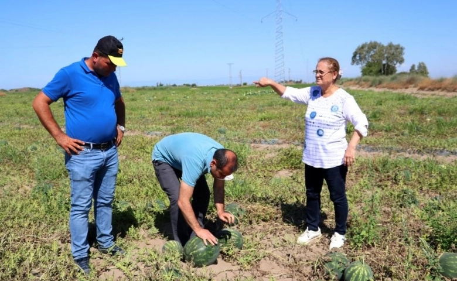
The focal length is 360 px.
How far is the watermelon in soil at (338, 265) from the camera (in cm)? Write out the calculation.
Edge pixels: (336, 251), (336, 279)
Physical size ≈ 25.8 cm
Size in pixels = 279 - 251 = 28 px
Depth = focal length × physical size / size in pixels = 360 × 25.8 / 28 = 331.7 cm
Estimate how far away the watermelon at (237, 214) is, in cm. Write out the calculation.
Edge pixels: (229, 203), (241, 221)
Physical size ≈ 27.1 cm
Size in pixels = √((241 - 229)² + (221 - 203)²) = 22 px
Depth = focal length × physical size / size in pixels = 360 × 27.1 / 22 = 443.5 cm
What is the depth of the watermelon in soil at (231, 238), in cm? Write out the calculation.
Edge pixels: (217, 238), (243, 238)
Physical size ≈ 27.6 cm
Size in pixels = 243 - 217 = 26 px
Depth = focal length × physical size / size in pixels = 360 × 27.6 / 26 = 382.2 cm
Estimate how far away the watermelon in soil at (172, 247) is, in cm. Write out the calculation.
Edge pixels: (162, 246), (183, 250)
Physical size ≈ 21.6 cm
Size in pixels = √((183 - 162)² + (250 - 246)²) = 21 px
Depth = focal length × physical size / size in pixels = 360 × 21.6 / 21 = 370.3 cm
